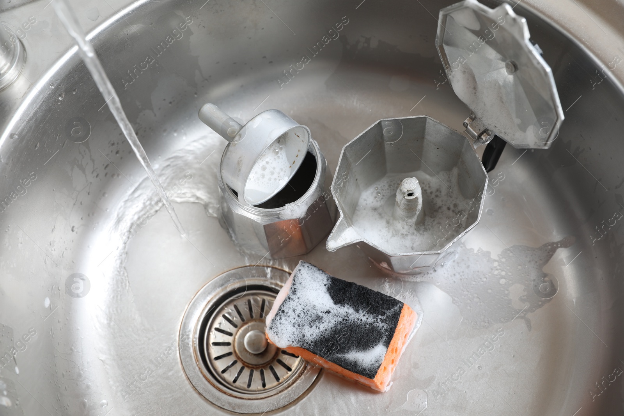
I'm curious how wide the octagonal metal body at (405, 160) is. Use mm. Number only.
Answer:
96
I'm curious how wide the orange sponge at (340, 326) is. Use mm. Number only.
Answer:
55
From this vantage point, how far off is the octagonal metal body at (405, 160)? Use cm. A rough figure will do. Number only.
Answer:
48
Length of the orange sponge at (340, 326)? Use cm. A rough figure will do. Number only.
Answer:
9
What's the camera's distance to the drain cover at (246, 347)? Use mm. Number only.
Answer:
454
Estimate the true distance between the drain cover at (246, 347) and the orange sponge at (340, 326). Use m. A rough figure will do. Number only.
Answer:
0.07
